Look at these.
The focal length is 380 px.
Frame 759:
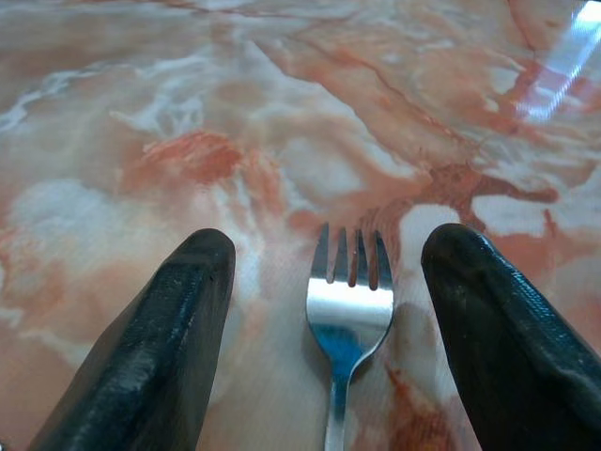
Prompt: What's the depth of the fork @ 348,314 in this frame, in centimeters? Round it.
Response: around 11 centimetres

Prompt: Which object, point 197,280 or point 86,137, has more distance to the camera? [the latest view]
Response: point 86,137

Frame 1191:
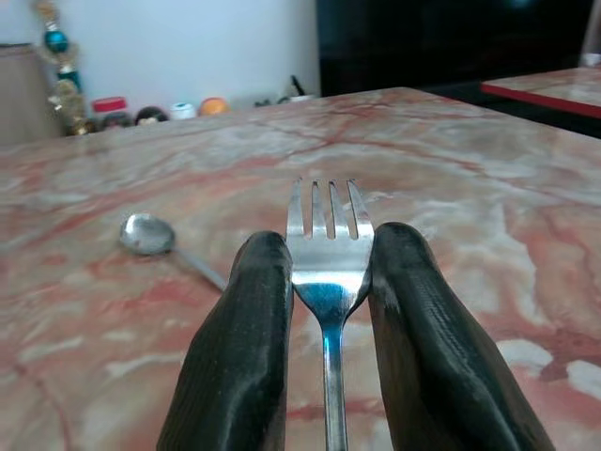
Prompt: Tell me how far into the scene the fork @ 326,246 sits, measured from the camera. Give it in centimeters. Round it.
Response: around 10 centimetres

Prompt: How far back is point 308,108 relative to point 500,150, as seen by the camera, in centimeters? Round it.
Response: around 30 centimetres

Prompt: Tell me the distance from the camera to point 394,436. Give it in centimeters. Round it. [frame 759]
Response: around 10 centimetres

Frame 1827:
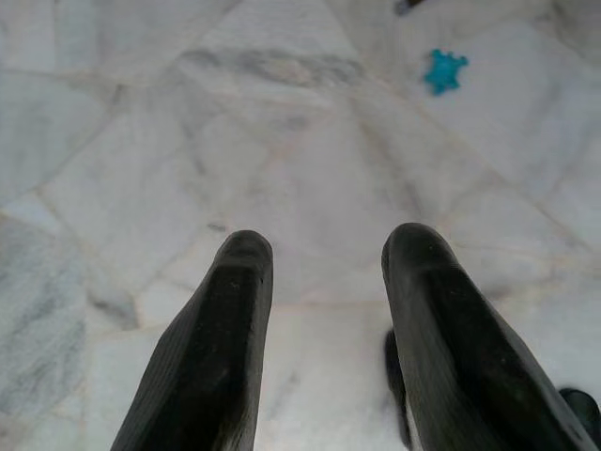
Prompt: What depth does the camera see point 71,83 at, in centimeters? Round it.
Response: around 84 centimetres

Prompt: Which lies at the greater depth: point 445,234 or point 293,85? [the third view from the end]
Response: point 293,85

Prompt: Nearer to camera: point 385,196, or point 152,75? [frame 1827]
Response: point 385,196

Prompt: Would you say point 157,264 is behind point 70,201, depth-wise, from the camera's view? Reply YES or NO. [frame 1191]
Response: NO

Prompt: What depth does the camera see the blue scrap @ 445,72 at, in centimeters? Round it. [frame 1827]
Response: around 76 centimetres

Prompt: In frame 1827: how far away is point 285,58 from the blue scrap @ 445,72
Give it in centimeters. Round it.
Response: around 33 centimetres

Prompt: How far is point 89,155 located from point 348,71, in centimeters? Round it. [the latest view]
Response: around 58 centimetres

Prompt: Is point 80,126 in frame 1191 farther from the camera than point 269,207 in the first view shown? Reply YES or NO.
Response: YES

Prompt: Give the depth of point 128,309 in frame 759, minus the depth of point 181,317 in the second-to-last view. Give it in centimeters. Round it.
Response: -19 centimetres

